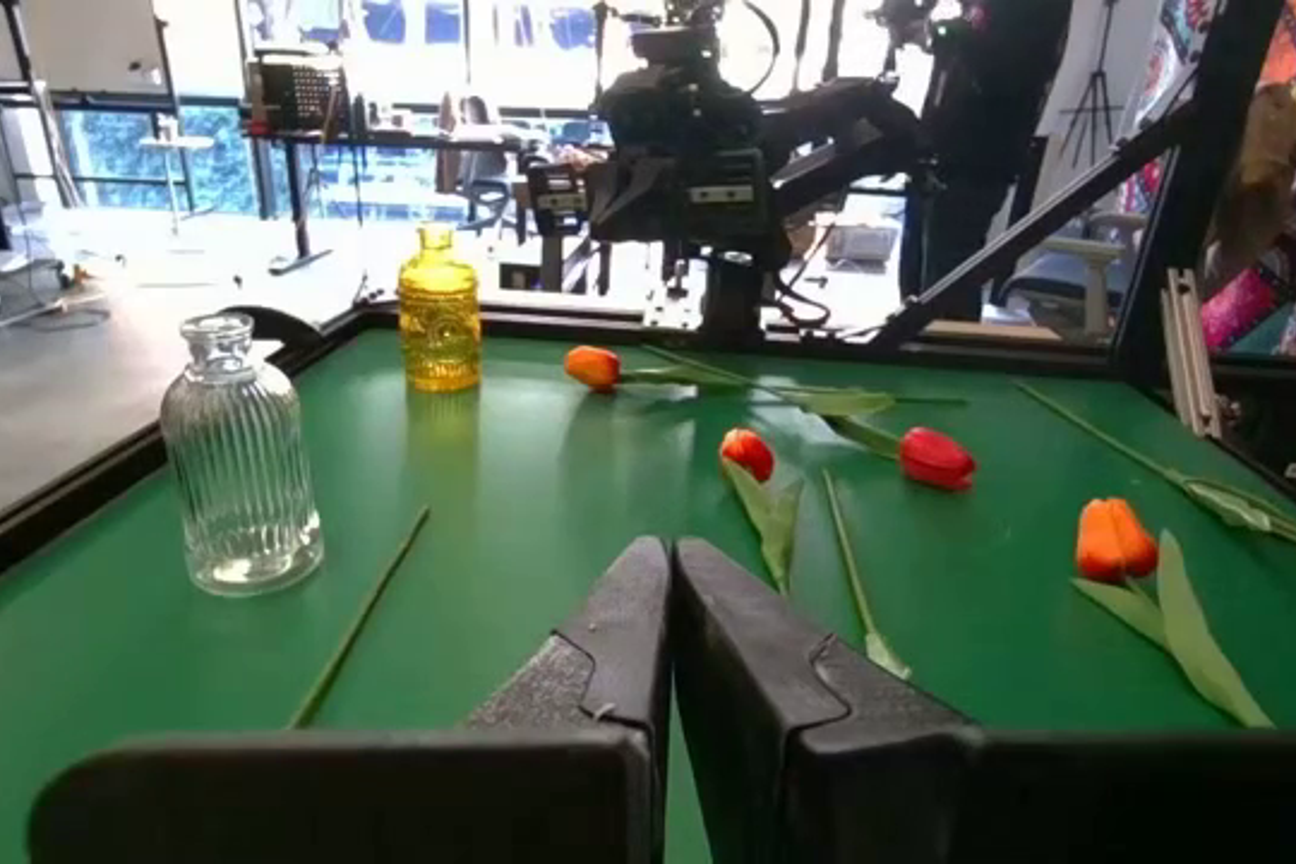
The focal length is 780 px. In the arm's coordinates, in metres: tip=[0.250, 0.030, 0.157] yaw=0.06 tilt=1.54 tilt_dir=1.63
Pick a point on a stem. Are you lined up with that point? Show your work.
Stem: at (308, 709)
Spot straight below the gripper: below the image
Error right in the image ~ -0.117 m
Error up in the image ~ 0.150 m
Image right, in the arm's axes = (cos(yaw), sin(yaw)) = (cos(0.06), sin(0.06)) = (0.998, 0.060)
Image up, in the arm's axes = (-sin(yaw), cos(yaw)) = (-0.060, 0.998)
Move = error right * image right + error up * image up = -0.117 * (0.998, 0.060) + 0.150 * (-0.060, 0.998) = (-0.126, 0.143) m
New position = tip + move = (0.250, 0.030) + (-0.126, 0.143) = (0.124, 0.173) m
Length of the move = sqrt((-0.126)**2 + 0.143**2) = 0.191 m
Lined up (within 0.02 m)? 0.191 >= 0.02, so no
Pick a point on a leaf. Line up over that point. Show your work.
Leaf: at (1208, 670)
Spot straight below the gripper: below the image
Error right in the image ~ 0.264 m
Error up in the image ~ 0.179 m
Image right, in the arm's axes = (cos(yaw), sin(yaw)) = (cos(0.06), sin(0.06)) = (0.998, 0.060)
Image up, in the arm's axes = (-sin(yaw), cos(yaw)) = (-0.060, 0.998)
Move = error right * image right + error up * image up = 0.264 * (0.998, 0.060) + 0.179 * (-0.060, 0.998) = (0.253, 0.194) m
New position = tip + move = (0.250, 0.030) + (0.253, 0.194) = (0.503, 0.224) m
Length of the move = sqrt(0.253**2 + 0.194**2) = 0.319 m
Lined up to begin with (within 0.02 m)? 0.319 >= 0.02, so no
